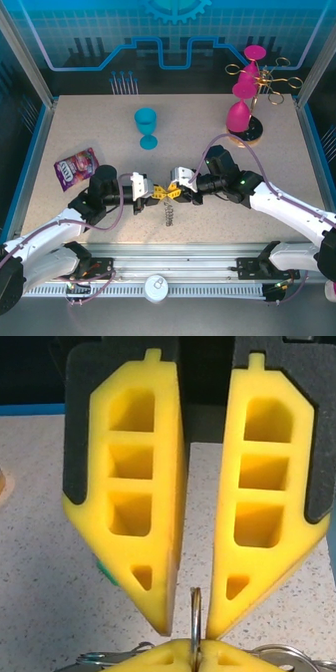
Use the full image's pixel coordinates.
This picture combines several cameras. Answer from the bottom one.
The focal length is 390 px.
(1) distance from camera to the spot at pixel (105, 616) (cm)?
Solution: 34.5 cm
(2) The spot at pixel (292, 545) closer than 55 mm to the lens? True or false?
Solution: False
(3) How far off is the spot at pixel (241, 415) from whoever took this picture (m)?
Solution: 0.087 m
